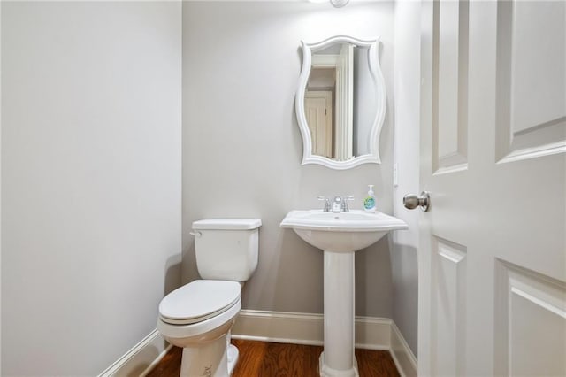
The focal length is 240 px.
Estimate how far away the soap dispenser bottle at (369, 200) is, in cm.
146.7
